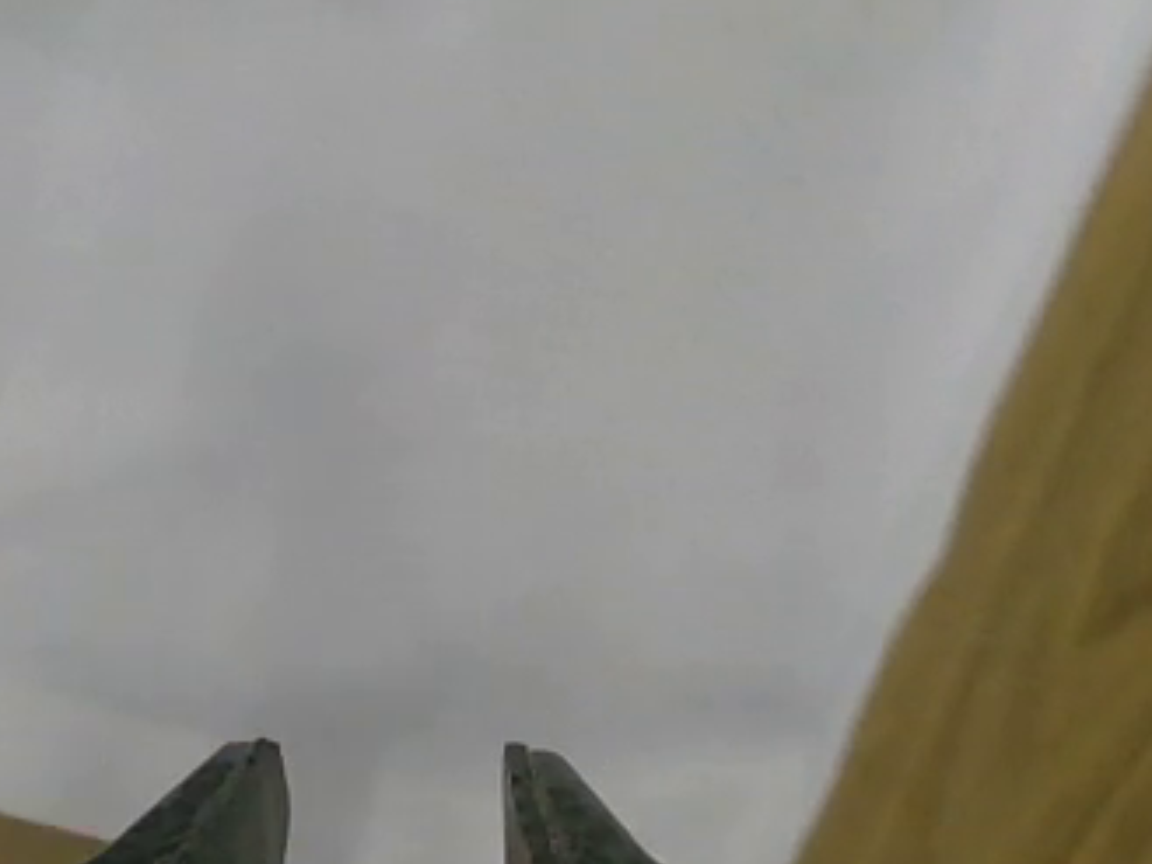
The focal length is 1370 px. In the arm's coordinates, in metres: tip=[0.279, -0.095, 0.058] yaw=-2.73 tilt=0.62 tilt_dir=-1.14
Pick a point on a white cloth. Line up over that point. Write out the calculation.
White cloth: pixel (8, 285)
Going straight down, the gripper lands at: (406, 655)
Gap right in the picture: about -0.049 m
Gap up in the picture: about 0.051 m
Picture right, in the arm's axes = (cos(yaw), sin(yaw)) = (cos(-2.73), sin(-2.73)) = (-0.916, -0.400)
Picture up, in the arm's axes = (-sin(yaw), cos(yaw)) = (0.400, -0.916)
Move = gap right * picture right + gap up * picture up = -0.049 * (-0.916, -0.400) + 0.051 * (0.400, -0.916) = (0.065, -0.027) m
New position = tip + move = (0.279, -0.095) + (0.065, -0.027) = (0.344, -0.122) m
Distance to move = sqrt(0.065^2 + (-0.027)^2) = 0.070 m
Lined up before moving (within 0.02 m)? 0.070 >= 0.02, so no
